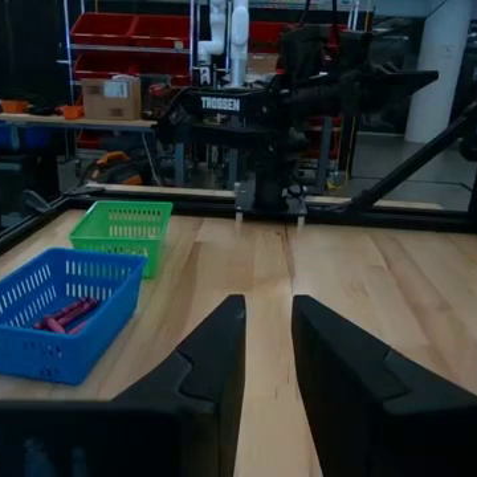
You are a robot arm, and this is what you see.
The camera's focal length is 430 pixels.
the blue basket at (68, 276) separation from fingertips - 40 centimeters
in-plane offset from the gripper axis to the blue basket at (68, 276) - left 19 centimeters / down 14 centimeters
